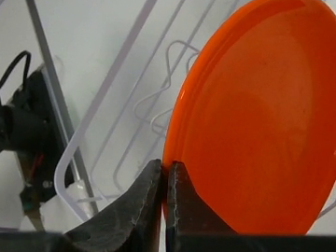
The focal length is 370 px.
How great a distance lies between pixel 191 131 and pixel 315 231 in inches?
8.17

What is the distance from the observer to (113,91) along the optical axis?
481mm

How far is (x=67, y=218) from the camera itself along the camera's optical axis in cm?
48.9

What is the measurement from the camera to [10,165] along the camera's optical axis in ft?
1.968

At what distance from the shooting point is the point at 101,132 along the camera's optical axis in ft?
1.584

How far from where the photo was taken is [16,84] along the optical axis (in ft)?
1.987

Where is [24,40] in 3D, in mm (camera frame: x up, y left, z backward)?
(140, 235, -608)

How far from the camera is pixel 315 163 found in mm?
212

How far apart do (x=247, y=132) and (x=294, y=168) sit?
47mm

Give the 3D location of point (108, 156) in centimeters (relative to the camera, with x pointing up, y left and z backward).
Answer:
(-3.8, 7.5, -46.8)

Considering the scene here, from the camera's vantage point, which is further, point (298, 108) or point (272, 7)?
point (298, 108)

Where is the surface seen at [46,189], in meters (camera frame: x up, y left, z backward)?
(-0.088, 0.170, -0.518)

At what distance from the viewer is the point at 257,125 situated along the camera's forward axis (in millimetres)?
184

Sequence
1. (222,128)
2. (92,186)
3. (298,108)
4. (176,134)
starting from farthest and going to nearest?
1. (92,186)
2. (298,108)
3. (222,128)
4. (176,134)

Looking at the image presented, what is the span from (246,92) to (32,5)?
1.832ft

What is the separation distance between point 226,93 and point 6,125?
39.4 cm

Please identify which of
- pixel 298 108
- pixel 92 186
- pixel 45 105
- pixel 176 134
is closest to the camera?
pixel 176 134

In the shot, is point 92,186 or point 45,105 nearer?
point 92,186

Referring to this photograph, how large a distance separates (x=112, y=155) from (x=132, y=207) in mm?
375

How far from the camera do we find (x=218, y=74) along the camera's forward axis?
160 mm

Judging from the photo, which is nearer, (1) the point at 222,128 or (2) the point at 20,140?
(1) the point at 222,128

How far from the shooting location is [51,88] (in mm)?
546

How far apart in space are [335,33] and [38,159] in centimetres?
44.9
